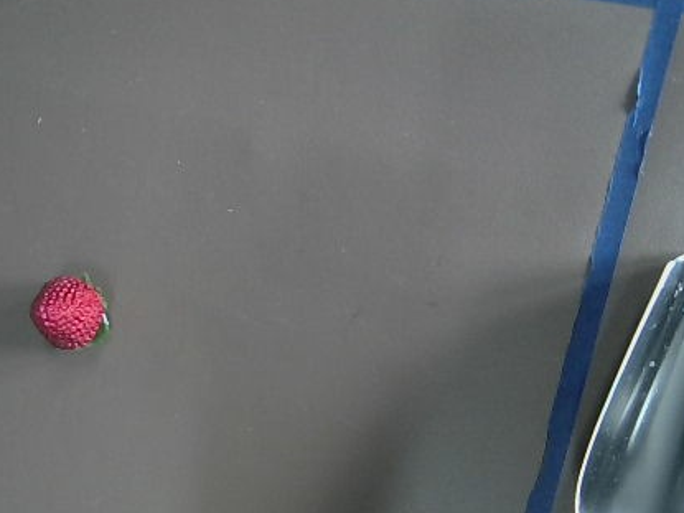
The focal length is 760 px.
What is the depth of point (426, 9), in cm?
31.5
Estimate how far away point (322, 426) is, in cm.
33.1
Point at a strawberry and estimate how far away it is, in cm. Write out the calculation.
Pixel: (70, 310)
Opposite edges: (50, 282), (90, 343)
Span in the image = √((90 - 50)² + (343 - 282)²) = 73 px
Real span ≈ 3.1 cm
Depth = focal length · real span / span in the image = 760 · 3.1 / 73 = 32.3 cm
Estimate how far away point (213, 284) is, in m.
0.34
